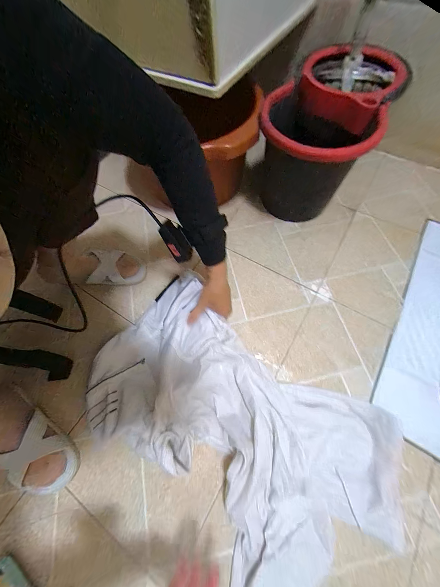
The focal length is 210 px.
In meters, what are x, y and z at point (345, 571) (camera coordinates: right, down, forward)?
(0.191, 0.424, 0.318)

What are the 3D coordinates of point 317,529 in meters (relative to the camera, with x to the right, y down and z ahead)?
(0.157, 0.381, 0.336)

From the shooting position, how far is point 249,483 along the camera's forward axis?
333 millimetres

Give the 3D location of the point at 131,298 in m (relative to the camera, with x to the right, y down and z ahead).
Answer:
(-0.224, 0.012, 0.526)

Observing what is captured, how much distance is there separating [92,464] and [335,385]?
0.493 m

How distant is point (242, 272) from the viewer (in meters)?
0.543

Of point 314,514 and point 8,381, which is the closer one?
point 314,514

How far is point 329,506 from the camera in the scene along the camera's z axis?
34.8cm

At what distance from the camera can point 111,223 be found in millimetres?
637

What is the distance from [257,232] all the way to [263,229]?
0.066 feet

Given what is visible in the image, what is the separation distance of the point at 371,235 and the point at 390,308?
205 mm

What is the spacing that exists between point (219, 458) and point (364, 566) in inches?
10.18

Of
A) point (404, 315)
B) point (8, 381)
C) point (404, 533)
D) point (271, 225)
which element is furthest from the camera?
point (271, 225)

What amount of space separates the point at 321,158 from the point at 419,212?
398 mm

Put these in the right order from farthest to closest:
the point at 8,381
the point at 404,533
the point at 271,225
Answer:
the point at 271,225 → the point at 8,381 → the point at 404,533

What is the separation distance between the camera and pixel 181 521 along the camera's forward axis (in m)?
0.356

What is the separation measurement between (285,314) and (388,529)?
14.87 inches

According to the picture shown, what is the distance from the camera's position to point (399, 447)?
1.161 feet

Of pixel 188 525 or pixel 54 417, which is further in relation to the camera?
pixel 54 417

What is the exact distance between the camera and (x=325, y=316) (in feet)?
1.594

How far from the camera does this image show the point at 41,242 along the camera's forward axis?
14.47 inches

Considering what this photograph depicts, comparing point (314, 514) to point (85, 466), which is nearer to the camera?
point (314, 514)

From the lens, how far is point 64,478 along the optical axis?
377mm
